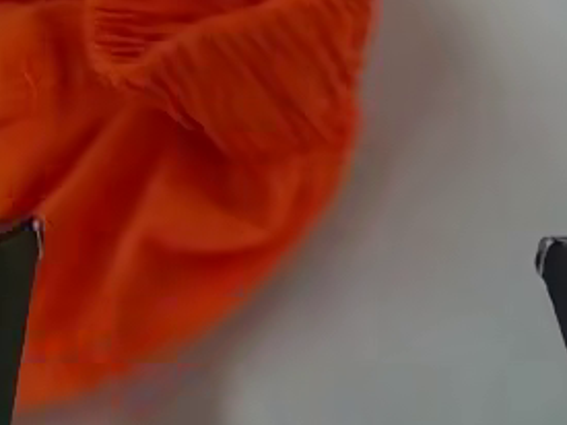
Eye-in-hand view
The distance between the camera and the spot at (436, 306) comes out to 14 centimetres.
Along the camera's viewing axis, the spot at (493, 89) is 17 centimetres out.
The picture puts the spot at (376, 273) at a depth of 15 centimetres.
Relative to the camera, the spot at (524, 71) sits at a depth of 17 centimetres.
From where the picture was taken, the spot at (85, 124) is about 15 centimetres away.
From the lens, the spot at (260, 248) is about 14 centimetres away.
